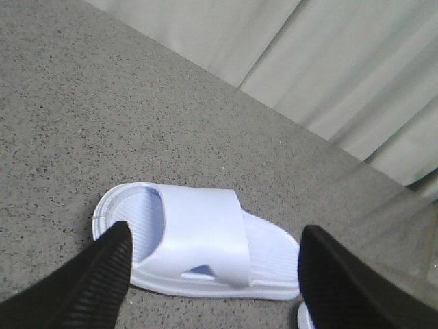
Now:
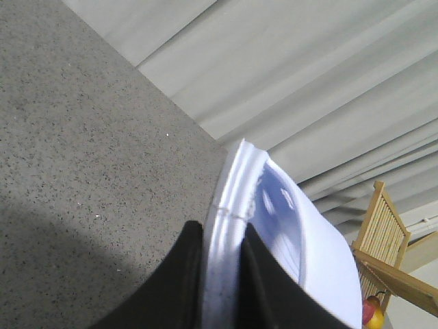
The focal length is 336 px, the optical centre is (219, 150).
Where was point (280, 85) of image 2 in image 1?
[386, 65]
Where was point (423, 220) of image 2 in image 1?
out of view
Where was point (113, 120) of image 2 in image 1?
[231, 137]
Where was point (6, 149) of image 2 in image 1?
[160, 172]
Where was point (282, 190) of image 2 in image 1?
moved
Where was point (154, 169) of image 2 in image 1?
[277, 175]
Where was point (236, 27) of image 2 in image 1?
[326, 20]
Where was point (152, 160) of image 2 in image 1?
[273, 167]
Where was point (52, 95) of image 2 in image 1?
[181, 125]
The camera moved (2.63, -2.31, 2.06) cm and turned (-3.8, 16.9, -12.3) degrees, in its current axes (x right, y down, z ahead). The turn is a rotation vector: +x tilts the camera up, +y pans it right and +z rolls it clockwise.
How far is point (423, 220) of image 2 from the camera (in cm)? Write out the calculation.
Same point in image 1: out of view, so can't triangulate
Estimated depth ≈ 126.4 cm
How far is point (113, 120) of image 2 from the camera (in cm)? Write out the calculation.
Same point in image 1: (231, 137)
Lens distortion: small
Corrected for the turn = (231, 137) rotated by (3.8, -16.9, 12.3) degrees = (136, 106)
Disparity in x = 136 - 113 = 23 px
Pixels from centre = 136 - 219 = -83 px
Depth = (focal length * move right - pixels from centre * move ahead) / disparity = (336 * 2.63 - (-83) * 2.06) / 23 = (883.68 - (-170.98)) / 23 = 1054.66 / 23 = 45.9 cm
